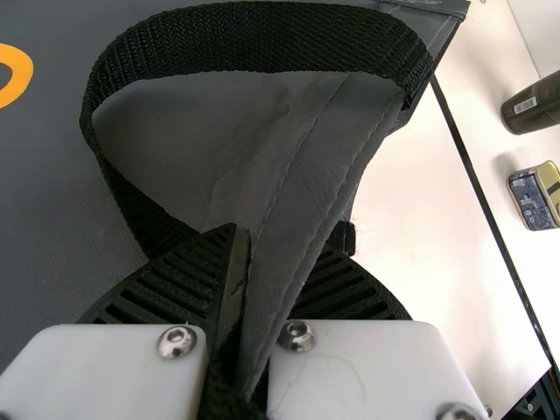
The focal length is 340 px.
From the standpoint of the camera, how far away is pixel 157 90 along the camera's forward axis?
22.0 cm

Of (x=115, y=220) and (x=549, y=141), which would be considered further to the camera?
(x=549, y=141)

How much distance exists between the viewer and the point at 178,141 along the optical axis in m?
0.219

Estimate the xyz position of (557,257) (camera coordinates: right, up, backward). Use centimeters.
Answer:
(41.9, -8.0, -51.0)

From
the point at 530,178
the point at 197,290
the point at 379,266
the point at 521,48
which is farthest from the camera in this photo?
the point at 521,48

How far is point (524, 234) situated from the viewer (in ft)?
1.618

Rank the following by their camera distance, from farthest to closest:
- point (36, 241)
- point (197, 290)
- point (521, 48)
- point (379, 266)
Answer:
point (521, 48) > point (379, 266) > point (36, 241) > point (197, 290)

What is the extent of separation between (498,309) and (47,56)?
1.742 ft

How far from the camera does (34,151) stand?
7.73 inches

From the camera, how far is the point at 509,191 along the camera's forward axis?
503 millimetres

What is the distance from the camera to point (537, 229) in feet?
1.610

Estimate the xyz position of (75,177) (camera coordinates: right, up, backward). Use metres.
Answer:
(-0.120, 0.016, -0.199)

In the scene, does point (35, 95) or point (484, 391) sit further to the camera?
point (484, 391)

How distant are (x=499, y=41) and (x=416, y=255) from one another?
1.477 ft

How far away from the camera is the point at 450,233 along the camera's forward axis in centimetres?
43.5

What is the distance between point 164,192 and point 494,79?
58.3 centimetres

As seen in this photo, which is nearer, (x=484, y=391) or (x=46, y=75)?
(x=46, y=75)

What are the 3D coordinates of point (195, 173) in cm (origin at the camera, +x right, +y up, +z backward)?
(-5.3, 2.0, -21.6)

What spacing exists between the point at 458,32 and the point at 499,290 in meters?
0.404

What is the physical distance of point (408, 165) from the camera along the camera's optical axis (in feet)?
1.421

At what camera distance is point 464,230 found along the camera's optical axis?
44.6cm

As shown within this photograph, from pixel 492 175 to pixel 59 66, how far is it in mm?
534

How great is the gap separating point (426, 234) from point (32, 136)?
40.0cm
